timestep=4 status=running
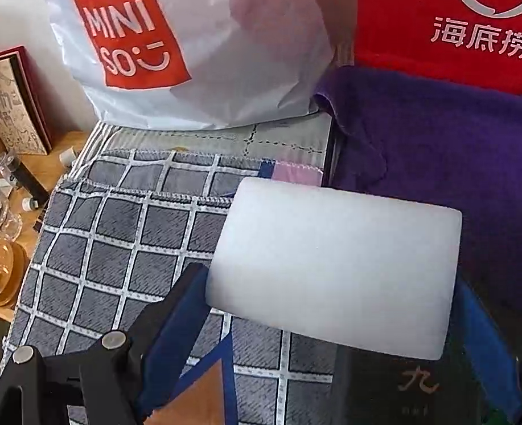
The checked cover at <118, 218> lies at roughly 28.5 cm from the camera.
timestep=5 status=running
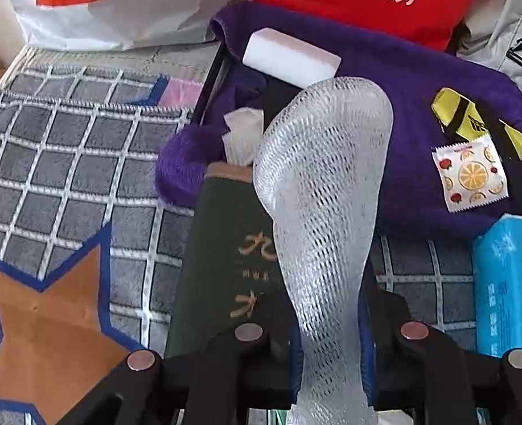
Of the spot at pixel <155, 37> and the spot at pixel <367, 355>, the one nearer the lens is the spot at pixel <367, 355>.
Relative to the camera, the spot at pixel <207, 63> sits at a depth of 32.4 cm.
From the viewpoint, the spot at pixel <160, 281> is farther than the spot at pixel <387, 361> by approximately 15.9 cm.
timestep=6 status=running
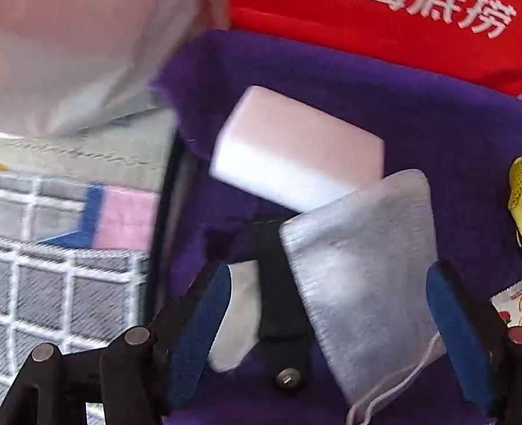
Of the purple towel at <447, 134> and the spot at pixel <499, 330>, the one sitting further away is the purple towel at <447, 134>.
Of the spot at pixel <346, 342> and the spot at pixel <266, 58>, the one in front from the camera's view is the spot at pixel <346, 342>.
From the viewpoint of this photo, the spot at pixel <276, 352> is 17.1 cm away.
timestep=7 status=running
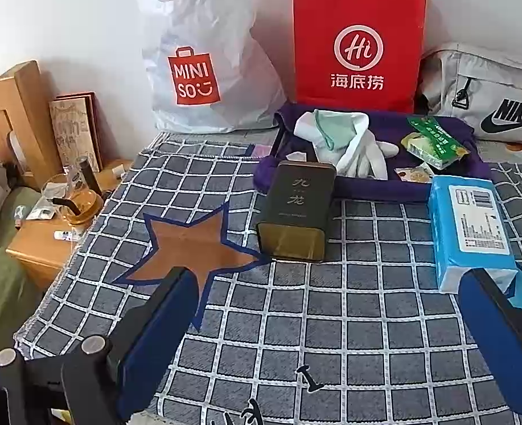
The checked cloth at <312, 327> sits 35.8 cm from the camera.
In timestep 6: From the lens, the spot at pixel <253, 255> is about 17.8 cm away.
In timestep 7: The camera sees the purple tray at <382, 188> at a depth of 46.7 cm.
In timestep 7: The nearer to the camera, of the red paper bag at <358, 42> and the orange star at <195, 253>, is the orange star.
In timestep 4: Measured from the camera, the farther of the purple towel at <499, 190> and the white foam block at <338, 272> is the purple towel.
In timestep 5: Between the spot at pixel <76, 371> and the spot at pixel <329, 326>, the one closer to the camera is the spot at pixel <329, 326>.
